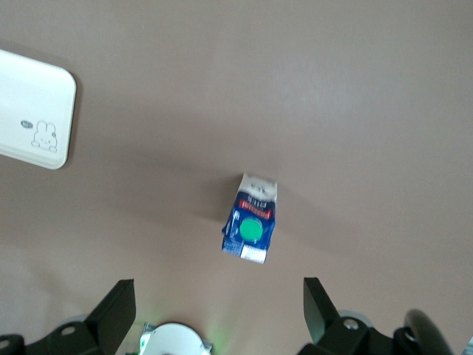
How far would my fingertips travel in a straight line to get to the green cap at (250, 225)? The green cap at (250, 225) is 29.7 cm away.
